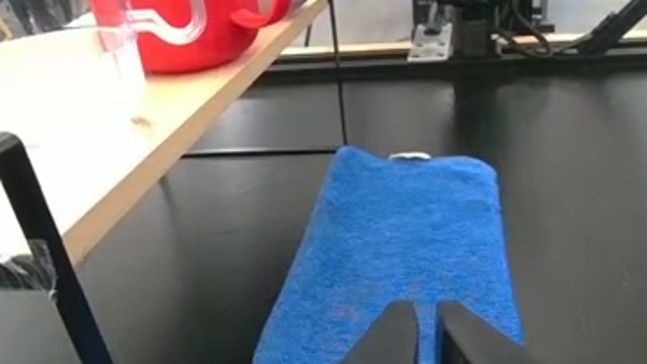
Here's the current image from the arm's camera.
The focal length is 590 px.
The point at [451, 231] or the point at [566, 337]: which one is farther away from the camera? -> the point at [451, 231]
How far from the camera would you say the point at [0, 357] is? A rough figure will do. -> 366 mm
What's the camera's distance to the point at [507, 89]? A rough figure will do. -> 658 mm
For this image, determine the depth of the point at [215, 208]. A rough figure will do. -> 500 mm
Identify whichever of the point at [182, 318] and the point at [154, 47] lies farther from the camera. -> the point at [182, 318]
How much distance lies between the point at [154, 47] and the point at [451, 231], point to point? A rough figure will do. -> 226 mm
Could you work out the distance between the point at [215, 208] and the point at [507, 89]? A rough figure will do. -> 362 mm
